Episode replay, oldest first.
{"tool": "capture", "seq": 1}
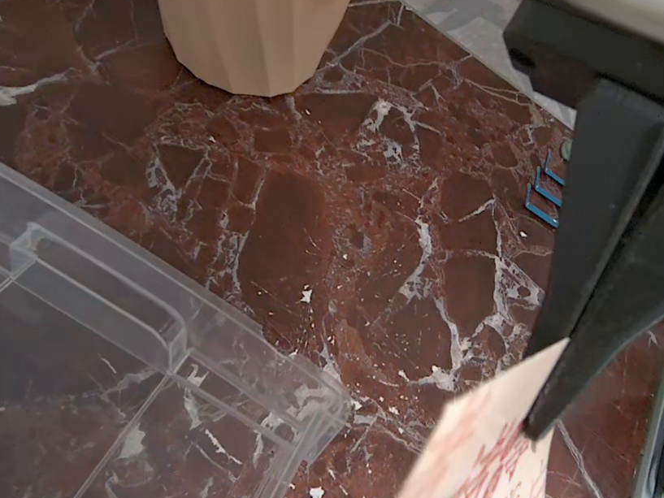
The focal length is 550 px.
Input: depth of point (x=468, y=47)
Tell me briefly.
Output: The camera is 28.0 inches from point (x=468, y=47).
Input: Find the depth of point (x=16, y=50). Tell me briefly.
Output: Estimated at 20.2 inches.
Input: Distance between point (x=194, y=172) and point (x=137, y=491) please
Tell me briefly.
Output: That's roughly 9.5 inches.
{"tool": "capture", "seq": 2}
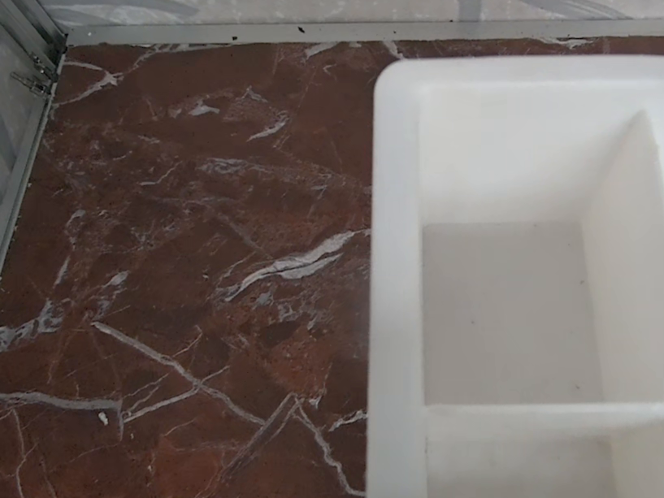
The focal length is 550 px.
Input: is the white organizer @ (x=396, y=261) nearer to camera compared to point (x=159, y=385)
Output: Yes
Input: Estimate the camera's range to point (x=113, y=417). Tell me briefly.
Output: It's 15.0 inches away.
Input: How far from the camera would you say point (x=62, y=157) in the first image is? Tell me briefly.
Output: Looks like 18.6 inches.
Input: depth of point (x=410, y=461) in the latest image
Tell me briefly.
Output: 3.5 inches or so.
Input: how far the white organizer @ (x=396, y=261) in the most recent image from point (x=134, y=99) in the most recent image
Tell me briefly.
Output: Somewhere around 16.7 inches.
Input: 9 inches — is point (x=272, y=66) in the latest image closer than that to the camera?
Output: No
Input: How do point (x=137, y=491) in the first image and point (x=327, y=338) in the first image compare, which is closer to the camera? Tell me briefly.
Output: Point (x=137, y=491) in the first image is nearer.
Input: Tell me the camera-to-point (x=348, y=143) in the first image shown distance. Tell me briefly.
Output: 21.9 inches.
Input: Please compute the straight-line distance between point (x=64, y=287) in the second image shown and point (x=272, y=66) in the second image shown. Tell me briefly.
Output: Close to 8.9 inches.
